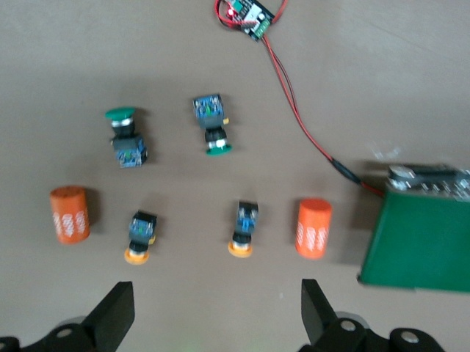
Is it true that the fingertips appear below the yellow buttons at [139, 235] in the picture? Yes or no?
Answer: Yes.
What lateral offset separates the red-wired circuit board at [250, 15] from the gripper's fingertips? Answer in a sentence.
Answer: The side-to-side move that centers the gripper on the red-wired circuit board at [250, 15] is 0.026 meters to the right.
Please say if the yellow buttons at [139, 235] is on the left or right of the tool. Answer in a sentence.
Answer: To line up with the yellow buttons at [139, 235], the gripper must shift left.
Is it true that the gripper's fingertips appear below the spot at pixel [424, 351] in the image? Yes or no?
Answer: No.
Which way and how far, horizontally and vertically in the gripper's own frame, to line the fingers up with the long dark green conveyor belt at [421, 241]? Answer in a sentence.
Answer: The sideways and vertical offset from the gripper's axis to the long dark green conveyor belt at [421, 241] is 0.260 meters to the right and 0.042 meters down.
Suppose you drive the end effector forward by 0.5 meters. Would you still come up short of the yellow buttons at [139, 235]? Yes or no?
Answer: No
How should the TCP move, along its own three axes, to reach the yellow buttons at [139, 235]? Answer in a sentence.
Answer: The fingertips will meet the yellow buttons at [139, 235] after a gripper-frame move of 0.142 meters to the left, 0.050 meters down and 0.273 meters forward.
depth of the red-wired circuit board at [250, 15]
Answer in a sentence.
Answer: Looking through the camera, the red-wired circuit board at [250, 15] is about 0.338 meters away.
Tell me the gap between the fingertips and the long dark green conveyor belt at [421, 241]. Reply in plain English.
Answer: Straight-line range from the fingertips to the long dark green conveyor belt at [421, 241]: 0.341 meters.
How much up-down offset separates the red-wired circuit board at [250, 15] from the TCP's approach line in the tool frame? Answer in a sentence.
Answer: The TCP, moving up or down in the tool frame to center on the red-wired circuit board at [250, 15], needs to go 0.242 meters up.
